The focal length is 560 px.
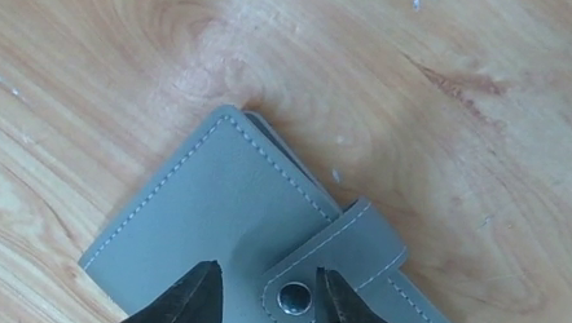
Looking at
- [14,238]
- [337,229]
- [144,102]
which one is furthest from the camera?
[14,238]

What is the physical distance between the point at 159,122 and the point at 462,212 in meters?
0.096

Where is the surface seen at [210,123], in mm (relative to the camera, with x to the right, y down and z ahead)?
(-20, -10, 152)

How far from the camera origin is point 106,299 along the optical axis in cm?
19.2

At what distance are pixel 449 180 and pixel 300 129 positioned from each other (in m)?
0.046

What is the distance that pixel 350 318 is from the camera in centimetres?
9.9

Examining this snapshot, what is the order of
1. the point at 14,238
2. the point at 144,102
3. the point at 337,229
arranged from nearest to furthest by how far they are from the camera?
the point at 337,229
the point at 144,102
the point at 14,238

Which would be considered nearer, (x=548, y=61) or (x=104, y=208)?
(x=548, y=61)

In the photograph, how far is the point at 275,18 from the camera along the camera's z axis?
16.0 cm

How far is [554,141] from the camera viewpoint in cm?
15.3

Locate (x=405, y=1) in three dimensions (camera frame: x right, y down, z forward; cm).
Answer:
(3.2, -4.3, 15.3)

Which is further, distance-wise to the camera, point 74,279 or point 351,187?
point 74,279

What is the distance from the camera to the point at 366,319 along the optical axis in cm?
10.0

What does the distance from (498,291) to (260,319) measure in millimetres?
73

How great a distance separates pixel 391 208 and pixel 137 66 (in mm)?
88

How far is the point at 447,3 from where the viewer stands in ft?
0.495

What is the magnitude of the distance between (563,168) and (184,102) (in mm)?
111

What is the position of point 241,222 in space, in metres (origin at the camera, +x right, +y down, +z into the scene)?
(-0.012, 0.018, 0.156)

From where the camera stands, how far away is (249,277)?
159mm

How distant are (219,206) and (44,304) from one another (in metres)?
0.090

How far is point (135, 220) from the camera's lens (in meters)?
0.162

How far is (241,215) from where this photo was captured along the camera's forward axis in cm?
15.5
